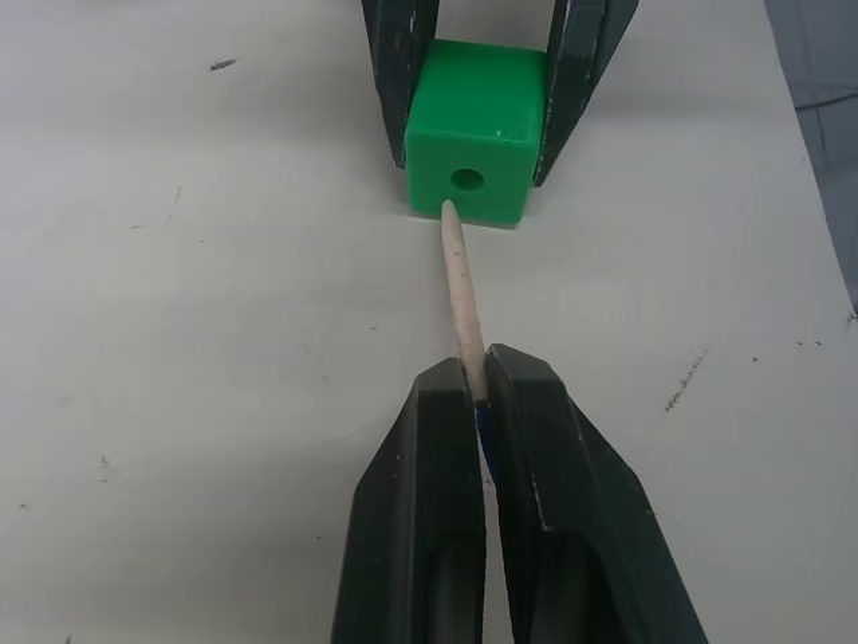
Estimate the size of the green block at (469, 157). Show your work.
True size ≈ 3.8 cm
Opposite edges: (462, 218), (484, 45)
Size in pixels = √((484 - 462)² + (218 - 45)²) = 174 px
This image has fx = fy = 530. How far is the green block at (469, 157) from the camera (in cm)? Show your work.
Depth = focal length × true size / size in pixels = 530 × 3.8 / 174 = 11.6 cm
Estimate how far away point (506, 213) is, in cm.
12.6
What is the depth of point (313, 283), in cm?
12.7
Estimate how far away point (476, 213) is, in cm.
12.8
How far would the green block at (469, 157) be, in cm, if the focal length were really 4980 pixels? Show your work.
Depth = focal length × true size / size in pixels = 4980 × 3.8 / 174 = 108.8 cm
